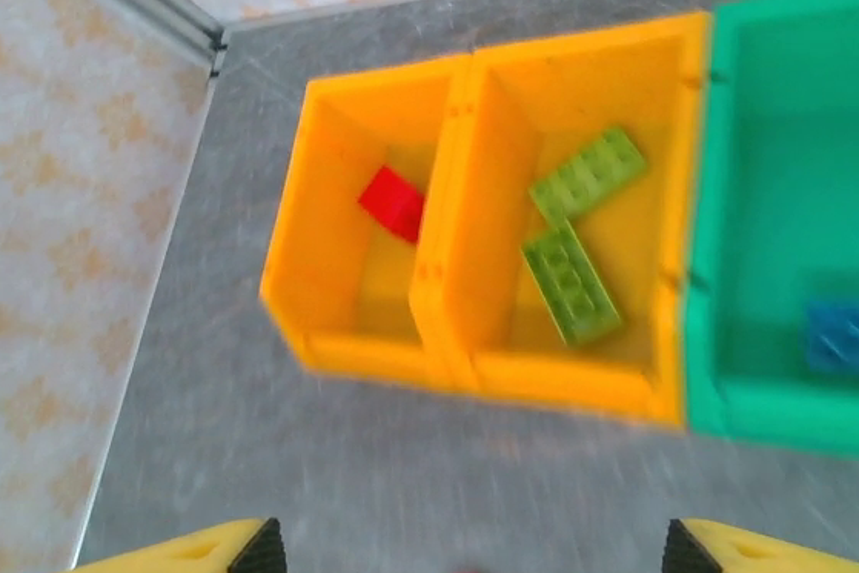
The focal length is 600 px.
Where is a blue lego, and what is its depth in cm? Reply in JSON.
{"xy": [845, 332], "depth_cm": 25.4}
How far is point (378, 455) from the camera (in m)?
0.388
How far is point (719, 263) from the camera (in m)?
0.237
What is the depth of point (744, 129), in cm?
30.5
